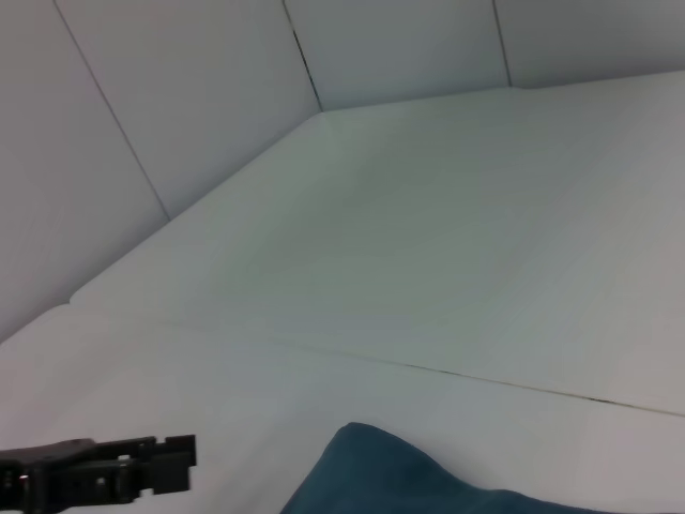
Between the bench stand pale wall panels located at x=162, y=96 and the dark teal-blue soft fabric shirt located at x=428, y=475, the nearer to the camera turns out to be the dark teal-blue soft fabric shirt.
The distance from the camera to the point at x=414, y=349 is 517 millimetres.
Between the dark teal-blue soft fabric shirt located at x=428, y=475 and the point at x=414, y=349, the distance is 130 millimetres.
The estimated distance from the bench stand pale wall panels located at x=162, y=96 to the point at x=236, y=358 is 537 millimetres.
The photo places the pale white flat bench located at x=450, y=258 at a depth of 618 millimetres.
